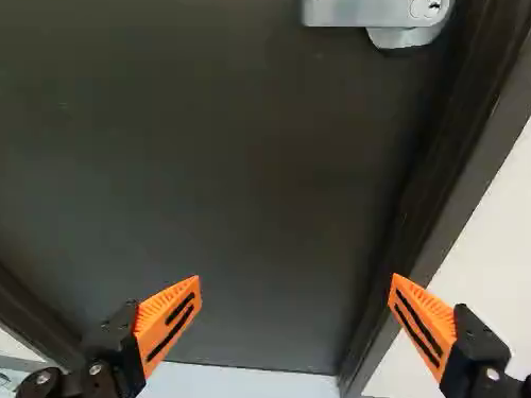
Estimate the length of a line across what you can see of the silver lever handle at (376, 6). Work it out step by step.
True size ~ 12.7 cm
Opposite edges: (302, 6), (448, 6)
Size in the image = 448 - 302 = 146 px
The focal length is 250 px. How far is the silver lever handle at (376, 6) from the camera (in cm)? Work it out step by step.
Depth = focal length * true size / size in the image = 250 * 12.7 / 146 = 21.7 cm
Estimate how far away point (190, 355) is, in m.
0.811
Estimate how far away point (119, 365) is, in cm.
10.8
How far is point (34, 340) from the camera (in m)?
0.666
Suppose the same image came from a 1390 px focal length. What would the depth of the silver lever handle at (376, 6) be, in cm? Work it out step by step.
Depth = focal length * true size / size in the image = 1390 * 12.7 / 146 = 120.9 cm
